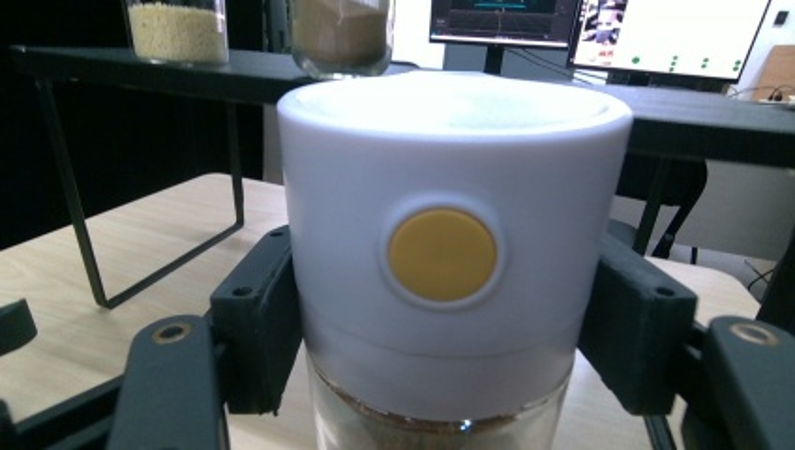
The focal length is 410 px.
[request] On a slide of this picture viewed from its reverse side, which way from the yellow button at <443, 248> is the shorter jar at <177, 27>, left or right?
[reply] right
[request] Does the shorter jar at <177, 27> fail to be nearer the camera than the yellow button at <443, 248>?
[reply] yes
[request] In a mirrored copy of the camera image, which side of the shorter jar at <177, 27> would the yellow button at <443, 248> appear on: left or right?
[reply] left
